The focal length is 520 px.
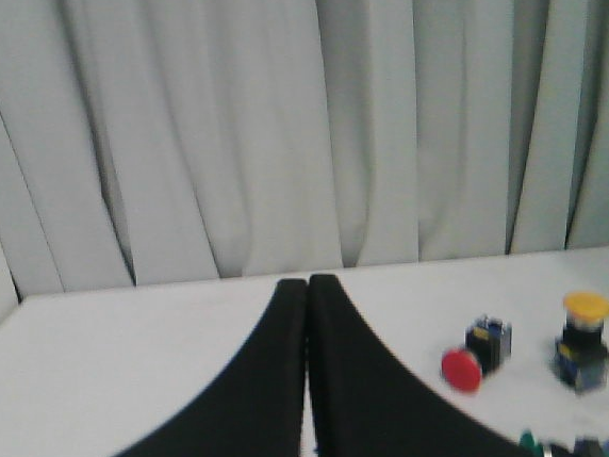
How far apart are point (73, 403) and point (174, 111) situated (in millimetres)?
321

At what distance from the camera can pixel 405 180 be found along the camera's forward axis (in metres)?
0.643

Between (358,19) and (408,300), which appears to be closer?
(358,19)

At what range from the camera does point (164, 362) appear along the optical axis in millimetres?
552

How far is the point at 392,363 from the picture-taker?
0.085m

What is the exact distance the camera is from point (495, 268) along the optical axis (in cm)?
67.9

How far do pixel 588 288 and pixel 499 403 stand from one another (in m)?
0.239

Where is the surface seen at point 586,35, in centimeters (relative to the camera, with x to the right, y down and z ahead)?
(32.3, -22.1, 58.4)

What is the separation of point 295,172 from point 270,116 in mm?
75

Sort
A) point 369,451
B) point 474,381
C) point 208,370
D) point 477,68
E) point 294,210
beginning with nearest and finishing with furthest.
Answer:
point 369,451 < point 474,381 < point 208,370 < point 477,68 < point 294,210

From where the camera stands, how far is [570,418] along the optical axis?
44.5cm

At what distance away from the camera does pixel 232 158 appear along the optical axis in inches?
25.12

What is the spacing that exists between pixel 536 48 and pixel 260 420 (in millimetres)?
635

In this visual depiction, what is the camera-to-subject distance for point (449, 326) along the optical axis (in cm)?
57.2

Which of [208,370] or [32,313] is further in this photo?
[32,313]

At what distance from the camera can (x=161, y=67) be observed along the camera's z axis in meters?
0.584

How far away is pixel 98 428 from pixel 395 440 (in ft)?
1.548

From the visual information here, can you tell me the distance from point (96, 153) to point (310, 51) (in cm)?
28.5

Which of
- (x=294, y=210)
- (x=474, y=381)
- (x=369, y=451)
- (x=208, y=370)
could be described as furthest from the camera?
(x=294, y=210)

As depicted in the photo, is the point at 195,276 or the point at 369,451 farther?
the point at 195,276

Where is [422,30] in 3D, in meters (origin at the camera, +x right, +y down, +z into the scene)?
(0.133, -0.224, 0.578)

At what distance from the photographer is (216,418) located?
0.071m

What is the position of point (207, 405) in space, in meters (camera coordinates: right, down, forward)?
(-0.013, 0.024, 0.075)
